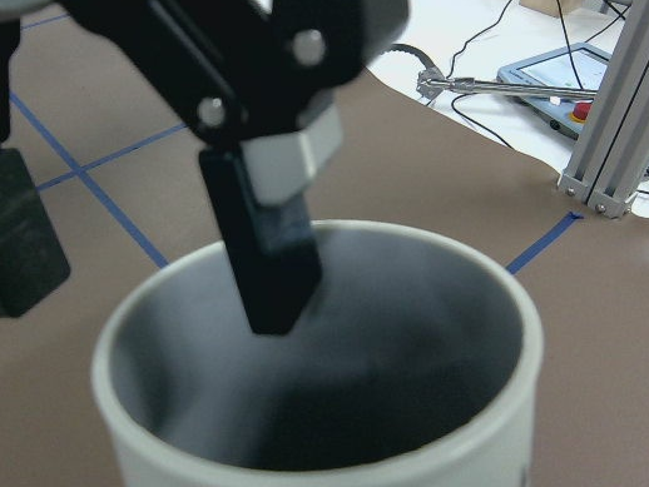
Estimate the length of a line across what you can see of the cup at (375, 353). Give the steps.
Real size ≈ 7.7 cm
Edge pixels: (94, 353), (540, 353)
Size in the image = 540 - 94 = 446 px
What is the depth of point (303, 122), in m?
0.116
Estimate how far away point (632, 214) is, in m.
0.577
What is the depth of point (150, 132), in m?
0.707
